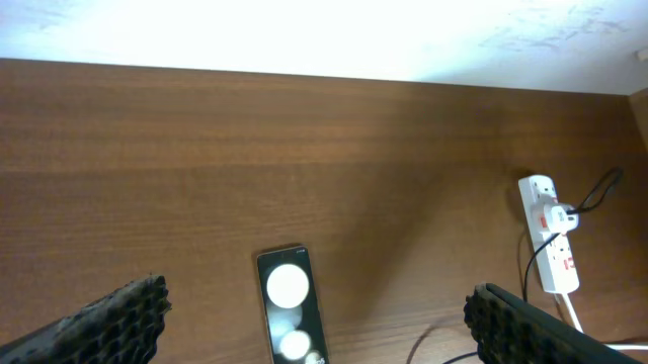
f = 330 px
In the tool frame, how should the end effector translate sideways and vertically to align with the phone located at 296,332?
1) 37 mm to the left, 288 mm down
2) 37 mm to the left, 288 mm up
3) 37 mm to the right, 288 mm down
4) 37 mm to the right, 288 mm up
1
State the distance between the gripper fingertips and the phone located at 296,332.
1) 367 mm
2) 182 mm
1
